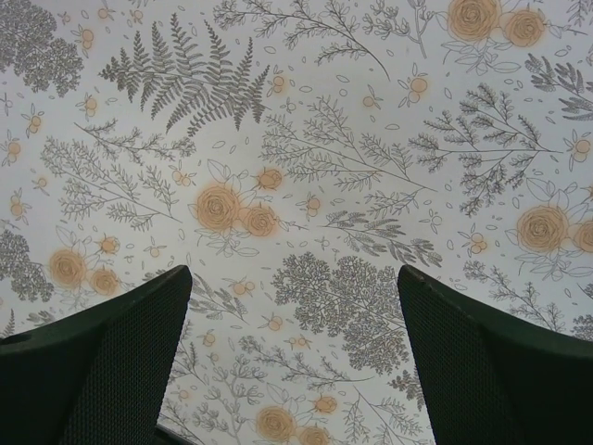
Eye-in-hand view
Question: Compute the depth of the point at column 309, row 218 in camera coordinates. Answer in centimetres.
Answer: About 32.5 cm

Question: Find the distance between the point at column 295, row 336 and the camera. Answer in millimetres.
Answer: About 343 mm

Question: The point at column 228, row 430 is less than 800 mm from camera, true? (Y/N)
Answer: Y

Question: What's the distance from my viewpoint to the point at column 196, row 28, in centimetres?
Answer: About 31.4 cm

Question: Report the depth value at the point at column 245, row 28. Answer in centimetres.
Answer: About 30.9 cm

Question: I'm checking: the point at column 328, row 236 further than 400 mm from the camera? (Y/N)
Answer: N

